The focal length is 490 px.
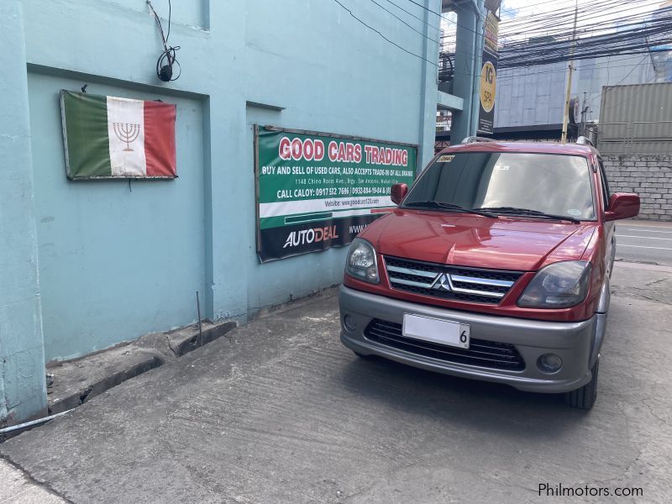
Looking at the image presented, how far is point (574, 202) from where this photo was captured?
3.96 meters

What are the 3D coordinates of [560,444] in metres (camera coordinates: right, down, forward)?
(1.42, 1.22, 3.12)

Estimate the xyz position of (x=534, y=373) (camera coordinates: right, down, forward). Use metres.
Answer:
(1.23, 0.75, 3.04)

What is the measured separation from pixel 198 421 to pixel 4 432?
1.17 m

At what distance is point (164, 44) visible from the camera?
4332mm

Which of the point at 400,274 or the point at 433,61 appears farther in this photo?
the point at 433,61

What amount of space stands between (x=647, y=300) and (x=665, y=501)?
518cm

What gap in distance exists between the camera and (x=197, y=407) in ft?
11.7

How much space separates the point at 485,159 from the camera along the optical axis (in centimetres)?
454

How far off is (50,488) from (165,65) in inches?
133

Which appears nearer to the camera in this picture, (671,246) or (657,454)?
(657,454)

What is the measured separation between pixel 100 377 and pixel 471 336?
2.81m

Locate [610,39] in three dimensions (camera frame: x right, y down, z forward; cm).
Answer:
(727, -565, 1305)

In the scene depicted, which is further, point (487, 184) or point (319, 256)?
point (319, 256)

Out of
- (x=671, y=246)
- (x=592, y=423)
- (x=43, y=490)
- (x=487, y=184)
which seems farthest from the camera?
(x=671, y=246)

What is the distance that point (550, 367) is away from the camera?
3.04 metres

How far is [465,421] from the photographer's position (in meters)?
3.39

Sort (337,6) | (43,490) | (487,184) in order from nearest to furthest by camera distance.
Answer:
(43,490) → (487,184) → (337,6)

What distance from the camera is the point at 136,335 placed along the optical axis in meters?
4.52

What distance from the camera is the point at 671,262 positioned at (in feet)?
35.1

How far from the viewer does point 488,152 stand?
15.1 ft

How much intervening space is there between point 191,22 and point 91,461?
384cm

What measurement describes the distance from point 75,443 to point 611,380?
412cm
